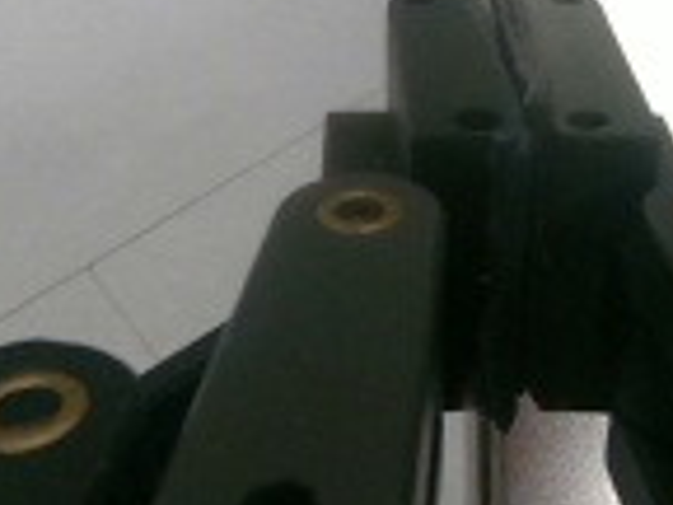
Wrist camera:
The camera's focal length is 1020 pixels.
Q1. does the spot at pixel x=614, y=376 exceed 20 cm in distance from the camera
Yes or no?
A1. no

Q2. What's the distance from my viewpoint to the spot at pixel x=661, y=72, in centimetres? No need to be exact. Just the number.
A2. 14

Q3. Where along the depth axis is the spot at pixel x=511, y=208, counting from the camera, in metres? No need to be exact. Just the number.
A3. 0.09

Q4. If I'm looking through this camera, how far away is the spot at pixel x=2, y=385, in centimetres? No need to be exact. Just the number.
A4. 7

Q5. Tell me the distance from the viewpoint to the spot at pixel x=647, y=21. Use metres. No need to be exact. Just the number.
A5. 0.13

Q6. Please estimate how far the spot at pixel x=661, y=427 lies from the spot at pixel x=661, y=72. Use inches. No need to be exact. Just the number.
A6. 3

